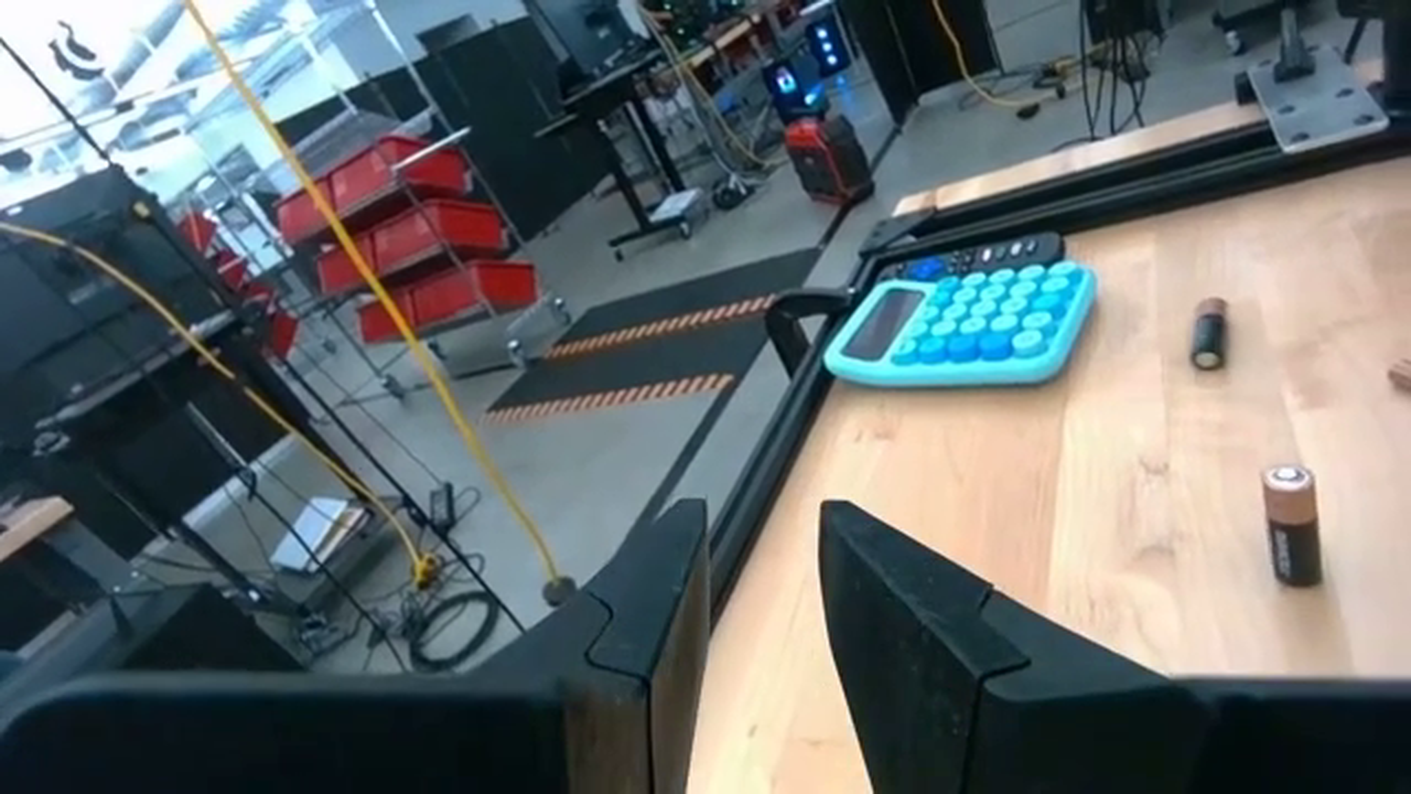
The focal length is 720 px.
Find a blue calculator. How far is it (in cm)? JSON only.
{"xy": [982, 329], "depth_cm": 43.5}
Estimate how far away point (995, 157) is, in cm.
304.1
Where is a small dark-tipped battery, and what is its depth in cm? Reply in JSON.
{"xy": [1290, 497], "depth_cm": 23.6}
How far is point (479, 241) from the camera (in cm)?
367.4
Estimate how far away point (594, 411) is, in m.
2.83
